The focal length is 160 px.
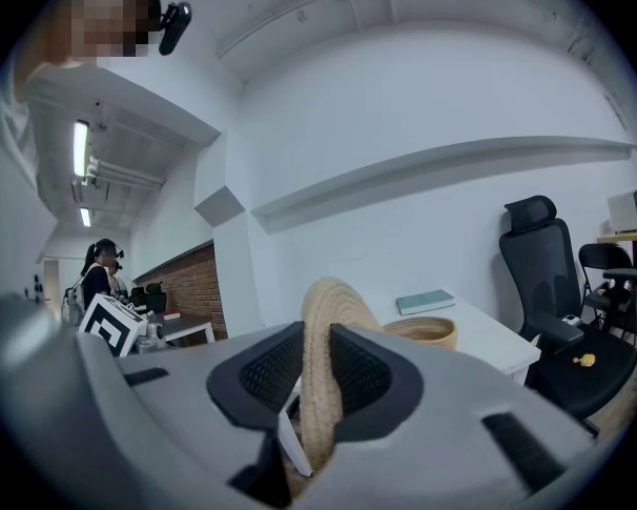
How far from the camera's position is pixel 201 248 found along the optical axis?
1.483m

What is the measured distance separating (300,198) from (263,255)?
0.451 metres

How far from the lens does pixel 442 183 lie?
71.0cm

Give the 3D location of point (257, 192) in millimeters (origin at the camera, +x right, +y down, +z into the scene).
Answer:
(-411, -411, 969)

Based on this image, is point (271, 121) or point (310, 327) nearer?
point (310, 327)

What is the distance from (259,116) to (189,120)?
1.805ft

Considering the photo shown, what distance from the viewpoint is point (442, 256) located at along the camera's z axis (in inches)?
28.58

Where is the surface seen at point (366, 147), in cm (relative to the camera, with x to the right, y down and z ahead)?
(25.3, -55.9, 70.8)

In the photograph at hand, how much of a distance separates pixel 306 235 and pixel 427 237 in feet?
2.346

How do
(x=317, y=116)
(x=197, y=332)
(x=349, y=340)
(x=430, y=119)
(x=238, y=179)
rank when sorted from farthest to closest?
(x=197, y=332)
(x=238, y=179)
(x=317, y=116)
(x=430, y=119)
(x=349, y=340)

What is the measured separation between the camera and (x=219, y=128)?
885 millimetres

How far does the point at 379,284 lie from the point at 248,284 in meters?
0.795

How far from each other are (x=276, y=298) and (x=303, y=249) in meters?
0.389

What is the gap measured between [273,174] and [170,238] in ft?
5.751

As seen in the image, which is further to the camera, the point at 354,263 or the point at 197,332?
the point at 197,332

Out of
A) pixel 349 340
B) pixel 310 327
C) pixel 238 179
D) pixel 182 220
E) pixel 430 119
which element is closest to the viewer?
pixel 349 340

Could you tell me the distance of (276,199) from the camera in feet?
2.977

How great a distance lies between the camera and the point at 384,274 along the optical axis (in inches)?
33.15

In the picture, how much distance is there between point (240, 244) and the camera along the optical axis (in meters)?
0.987

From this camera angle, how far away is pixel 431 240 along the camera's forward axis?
2.449ft

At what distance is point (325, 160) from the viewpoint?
792 millimetres

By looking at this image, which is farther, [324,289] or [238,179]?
[238,179]

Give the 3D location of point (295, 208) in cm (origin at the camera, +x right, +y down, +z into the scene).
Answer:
(-15.4, -31.5, 104.2)
